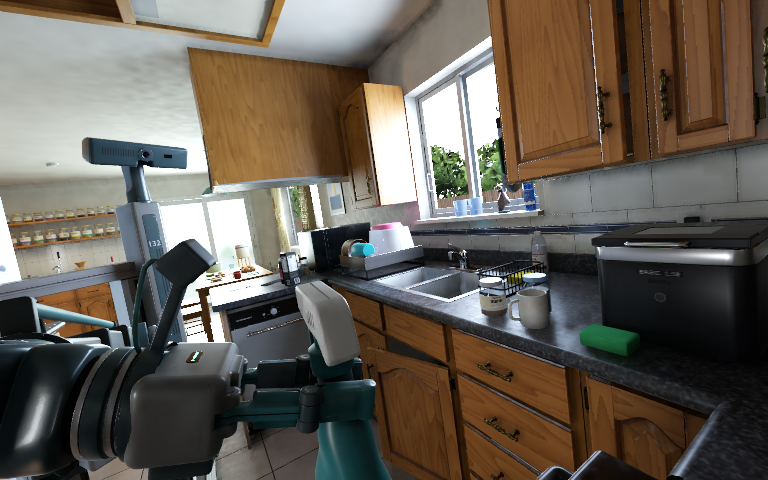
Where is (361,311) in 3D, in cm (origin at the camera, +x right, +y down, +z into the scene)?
(-12.7, 40.5, 176.0)

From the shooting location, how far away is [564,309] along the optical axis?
3.252 feet

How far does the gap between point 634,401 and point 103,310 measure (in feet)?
19.871

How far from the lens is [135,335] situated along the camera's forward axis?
0.198m

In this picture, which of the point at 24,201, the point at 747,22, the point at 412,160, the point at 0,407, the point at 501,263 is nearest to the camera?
the point at 0,407

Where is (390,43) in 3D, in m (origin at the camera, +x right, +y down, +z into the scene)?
(0.046, -1.382, 2.188)

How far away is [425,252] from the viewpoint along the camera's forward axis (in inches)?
88.40

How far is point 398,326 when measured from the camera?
56.30 inches

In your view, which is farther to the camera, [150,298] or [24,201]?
[24,201]

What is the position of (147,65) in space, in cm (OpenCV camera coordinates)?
(-154.0, -113.6, 202.5)

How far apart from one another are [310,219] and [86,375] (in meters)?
3.867

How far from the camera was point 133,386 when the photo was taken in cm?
17.7

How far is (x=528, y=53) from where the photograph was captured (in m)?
1.037

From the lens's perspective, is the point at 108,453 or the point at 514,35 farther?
the point at 514,35

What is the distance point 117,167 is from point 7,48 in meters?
3.229

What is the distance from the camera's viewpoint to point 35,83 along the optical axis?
6.706ft

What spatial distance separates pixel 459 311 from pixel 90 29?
2.316 metres

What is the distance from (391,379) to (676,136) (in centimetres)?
127.9

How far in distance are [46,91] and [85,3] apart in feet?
4.532

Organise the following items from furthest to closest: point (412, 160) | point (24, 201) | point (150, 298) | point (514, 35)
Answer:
point (24, 201), point (412, 160), point (514, 35), point (150, 298)

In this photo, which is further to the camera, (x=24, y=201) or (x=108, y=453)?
(x=24, y=201)

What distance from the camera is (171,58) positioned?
198.7 centimetres

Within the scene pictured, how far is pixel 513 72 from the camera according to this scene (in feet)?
3.655
